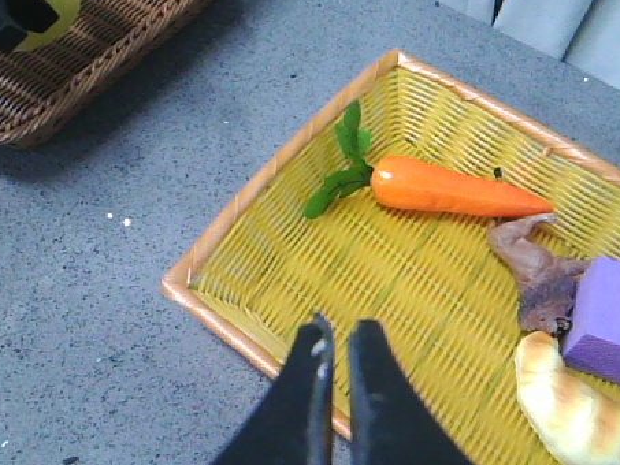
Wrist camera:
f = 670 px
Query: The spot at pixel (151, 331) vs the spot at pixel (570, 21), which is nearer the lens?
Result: spot at pixel (151, 331)
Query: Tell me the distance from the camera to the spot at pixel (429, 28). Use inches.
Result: 26.1
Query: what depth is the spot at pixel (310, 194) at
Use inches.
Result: 19.9
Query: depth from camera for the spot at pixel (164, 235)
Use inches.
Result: 20.2
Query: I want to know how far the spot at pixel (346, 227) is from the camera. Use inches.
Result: 20.4
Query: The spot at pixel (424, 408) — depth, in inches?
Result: 3.3
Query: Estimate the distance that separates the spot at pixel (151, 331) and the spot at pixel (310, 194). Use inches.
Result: 5.9
